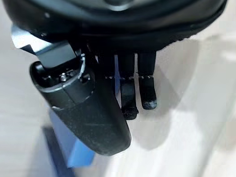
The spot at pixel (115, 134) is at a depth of 8.4 cm.
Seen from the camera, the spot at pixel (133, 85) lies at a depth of 14.9 cm.
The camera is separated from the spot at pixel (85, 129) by 7.3 cm.
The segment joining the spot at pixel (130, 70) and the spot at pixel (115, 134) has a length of 7.2 cm.
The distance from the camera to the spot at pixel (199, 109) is 15.8 cm.
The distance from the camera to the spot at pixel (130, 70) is 13.8 cm.
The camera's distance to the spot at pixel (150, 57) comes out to 13.7 cm.
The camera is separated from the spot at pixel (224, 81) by 15.3 cm.
